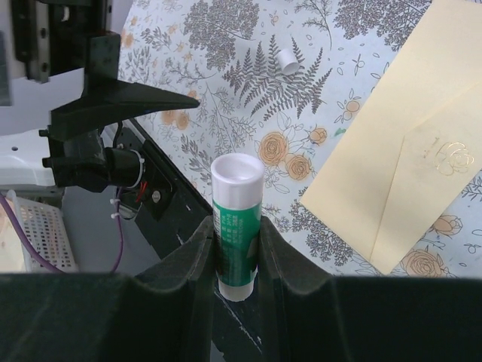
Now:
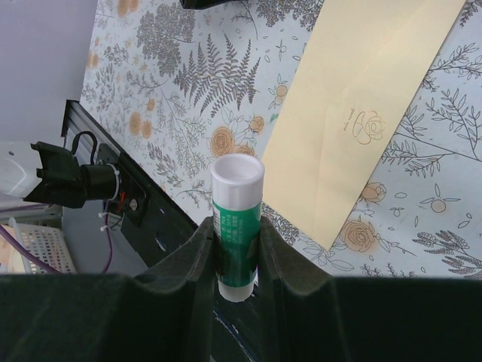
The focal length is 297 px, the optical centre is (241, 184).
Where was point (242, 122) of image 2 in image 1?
[301, 131]
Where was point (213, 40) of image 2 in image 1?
[277, 42]
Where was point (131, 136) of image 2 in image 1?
[162, 124]
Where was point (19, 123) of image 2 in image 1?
[36, 92]
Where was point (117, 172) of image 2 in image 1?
[142, 160]
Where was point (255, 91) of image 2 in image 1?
[321, 102]
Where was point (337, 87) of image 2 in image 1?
[421, 112]
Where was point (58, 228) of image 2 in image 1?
[57, 208]
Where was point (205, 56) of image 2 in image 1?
[265, 57]
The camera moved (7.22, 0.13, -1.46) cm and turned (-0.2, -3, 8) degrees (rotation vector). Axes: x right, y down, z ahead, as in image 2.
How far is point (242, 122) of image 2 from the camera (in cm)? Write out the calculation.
In image 1: (301, 131)
Lens distortion: small
Without the rotation = (301, 131) rotated by (0.2, 3, -8) degrees = (309, 120)
Parallax in x = 309 - 242 = 67 px
Pixels from centre = 309 - 241 = 68 px
Depth = (focal length · move right - pixels from centre · move ahead) / parallax = (297 · 7.22 - 68 · (-1.46)) / 67 = (2144.34 - (-99.28)) / 67 = 2243.62 / 67 = 33.5 cm
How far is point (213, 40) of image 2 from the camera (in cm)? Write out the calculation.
In image 1: (277, 42)
Lens distortion: small
Without the rotation = (277, 42) rotated by (0.2, 3, -8) degrees = (272, 35)
Parallax in x = 272 - 213 = 59 px
Pixels from centre = 272 - 241 = 31 px
Depth = (focal length · move right - pixels from centre · move ahead) / parallax = (297 · 7.22 - 31 · (-1.46)) / 59 = (2144.34 - (-45.26)) / 59 = 2189.6 / 59 = 37.1 cm
